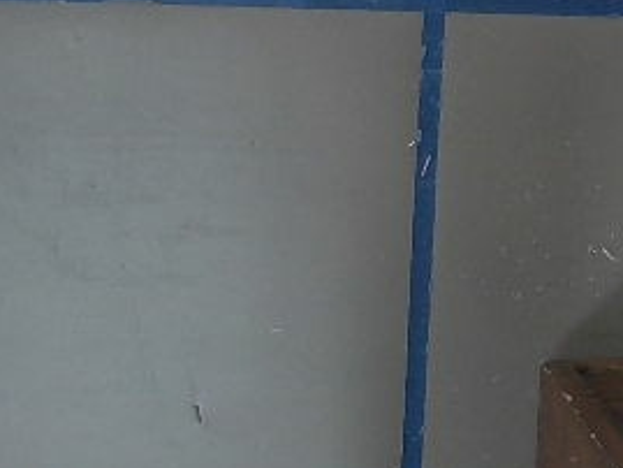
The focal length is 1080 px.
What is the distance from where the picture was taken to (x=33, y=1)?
0.47 m

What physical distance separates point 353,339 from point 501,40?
151 millimetres

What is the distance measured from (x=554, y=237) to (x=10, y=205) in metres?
0.25

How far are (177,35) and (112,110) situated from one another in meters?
0.04

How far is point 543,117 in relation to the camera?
1.587 ft

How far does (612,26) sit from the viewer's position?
1.563 feet

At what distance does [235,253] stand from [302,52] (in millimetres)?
96

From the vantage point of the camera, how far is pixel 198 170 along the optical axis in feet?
1.60

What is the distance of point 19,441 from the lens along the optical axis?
0.51 metres

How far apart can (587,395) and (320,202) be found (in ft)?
0.47

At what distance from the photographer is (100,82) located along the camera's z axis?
0.48 meters

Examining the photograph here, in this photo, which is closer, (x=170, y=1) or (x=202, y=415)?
(x=170, y=1)

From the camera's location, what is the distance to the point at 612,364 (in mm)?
496

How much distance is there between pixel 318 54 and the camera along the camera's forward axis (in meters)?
0.48

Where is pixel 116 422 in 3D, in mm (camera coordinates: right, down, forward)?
(-91, 89, 510)

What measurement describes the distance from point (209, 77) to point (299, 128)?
0.05m

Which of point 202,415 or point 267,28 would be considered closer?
point 267,28

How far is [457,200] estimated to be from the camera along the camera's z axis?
0.49 m

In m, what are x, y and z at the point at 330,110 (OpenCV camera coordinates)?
(0.008, -0.055, 0.482)

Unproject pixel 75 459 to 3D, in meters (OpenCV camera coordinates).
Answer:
(-0.111, 0.107, 0.513)
